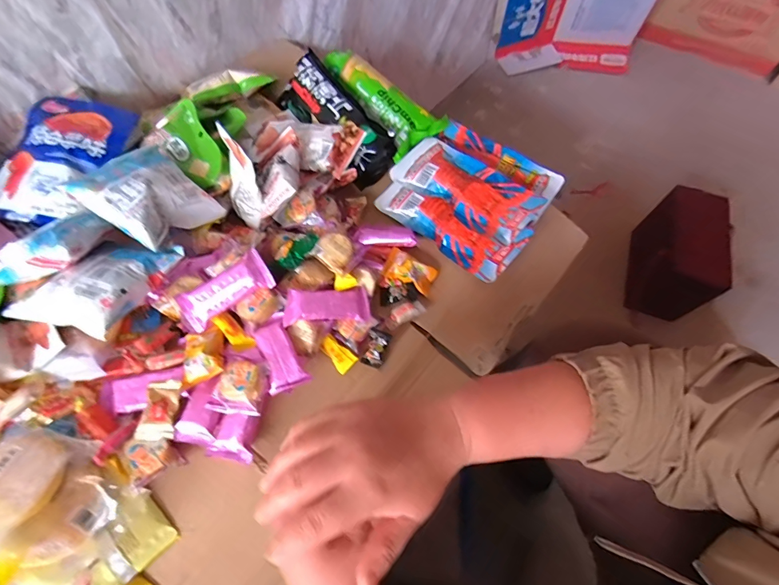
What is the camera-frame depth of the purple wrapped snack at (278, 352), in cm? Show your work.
Edge pixels: (260, 327), (291, 388)
Real size parallel to the image plane ≈ 7.5 cm
Size in pixels = sqrt((291 - 260)^2 + (388 - 327)^2) = 68 px
Focal length ≈ 390 px
Depth = focal length * real size / size in pixels = 390 * 7.5 / 68 = 43.0 cm
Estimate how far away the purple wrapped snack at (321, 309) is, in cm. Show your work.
Edge pixels: (284, 309), (369, 304)
Real size parallel to the image plane ≈ 9.7 cm
Size in pixels = sqrt((369 - 284)^2 + (309 - 304)^2) = 85 px
Depth = focal length * real size / size in pixels = 390 * 9.7 / 85 = 44.5 cm
